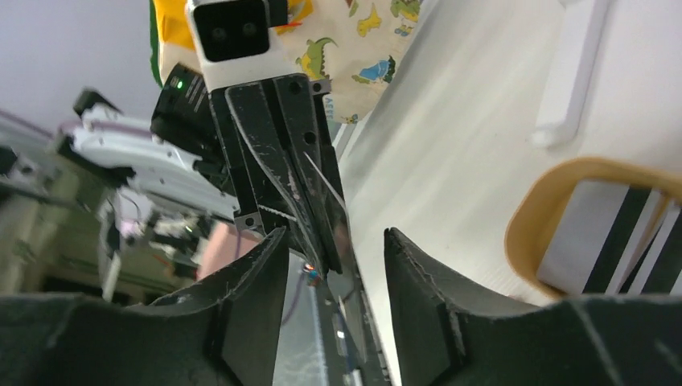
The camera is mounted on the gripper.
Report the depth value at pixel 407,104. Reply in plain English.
The distance from the camera to pixel 407,104 comes out to 59.9 centimeters.
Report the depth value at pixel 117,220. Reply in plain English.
The distance from the camera to pixel 117,220 comes out to 83.2 centimeters.
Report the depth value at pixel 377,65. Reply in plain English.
The distance from the camera to pixel 377,65 comes out to 60.7 centimeters.
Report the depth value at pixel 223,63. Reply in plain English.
The distance from the camera to pixel 223,63 comes out to 22.2 centimeters.
